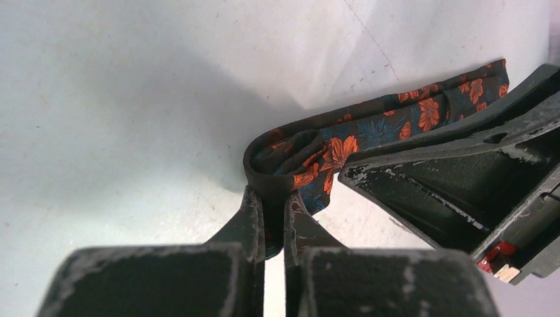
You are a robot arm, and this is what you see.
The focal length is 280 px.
What's the depth of the point at x=268, y=172 in this frame?
A: 0.223 metres B: 0.141 metres C: 0.559 metres D: 0.353 metres

B

The point at x=189, y=35 is how far from the camera?
A: 0.133 metres B: 0.062 metres

A

Find how much deeper the point at x=484, y=46 is than the point at x=30, y=68 in this image.
A: 0.267 metres B: 0.130 metres

A

